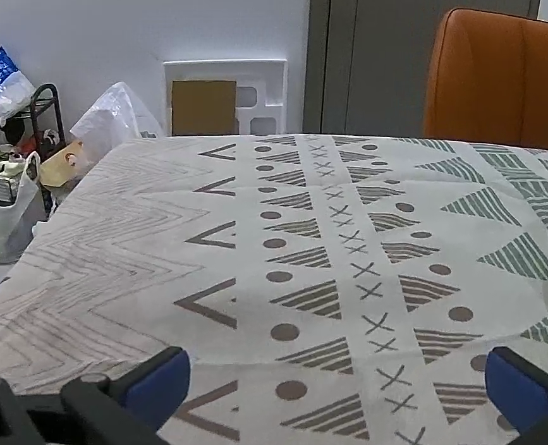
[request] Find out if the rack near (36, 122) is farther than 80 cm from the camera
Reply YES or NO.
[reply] YES
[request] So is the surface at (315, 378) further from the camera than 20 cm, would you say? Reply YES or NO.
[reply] YES
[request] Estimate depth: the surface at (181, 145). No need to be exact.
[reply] 55 cm
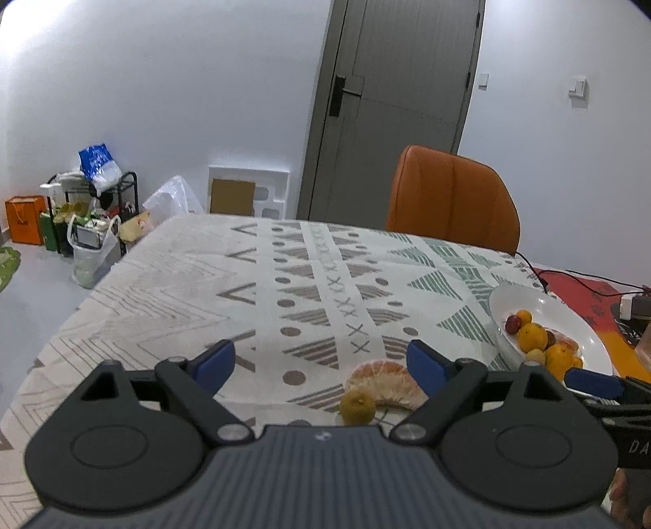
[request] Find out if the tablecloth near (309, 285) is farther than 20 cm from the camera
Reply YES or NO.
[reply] YES
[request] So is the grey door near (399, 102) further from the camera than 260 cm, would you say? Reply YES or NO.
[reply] NO
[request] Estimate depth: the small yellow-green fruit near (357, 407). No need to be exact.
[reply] 20 cm
